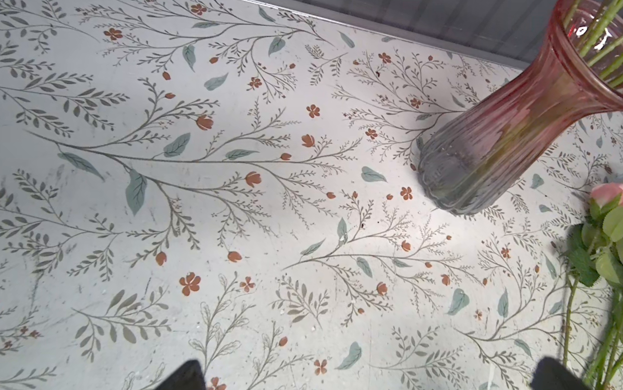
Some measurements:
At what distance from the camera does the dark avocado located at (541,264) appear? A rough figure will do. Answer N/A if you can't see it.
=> N/A
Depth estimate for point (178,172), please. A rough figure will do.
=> approx. 13 in
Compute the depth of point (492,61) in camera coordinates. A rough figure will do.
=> approx. 20 in
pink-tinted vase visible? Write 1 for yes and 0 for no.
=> 1
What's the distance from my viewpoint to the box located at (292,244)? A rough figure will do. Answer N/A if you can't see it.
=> N/A
